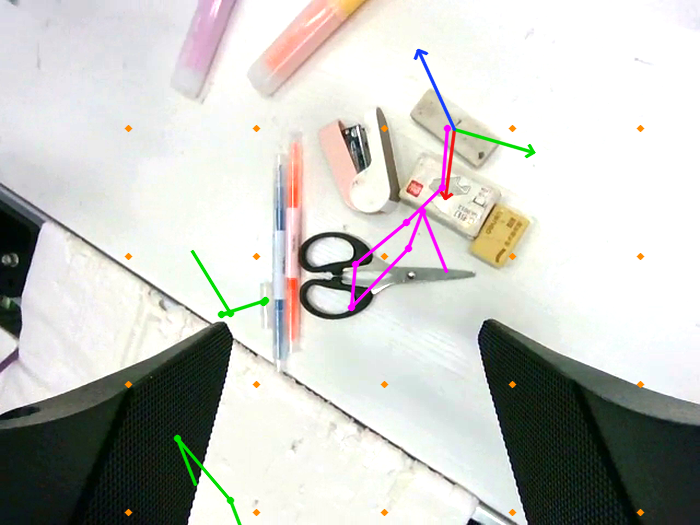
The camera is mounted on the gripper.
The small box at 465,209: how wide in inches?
My estimate is 1.3 in.
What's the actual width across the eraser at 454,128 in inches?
Roughly 0.9 in.
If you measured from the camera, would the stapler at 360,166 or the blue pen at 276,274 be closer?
Looks like the stapler.
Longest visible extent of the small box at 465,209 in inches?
Around 2.0 in long.
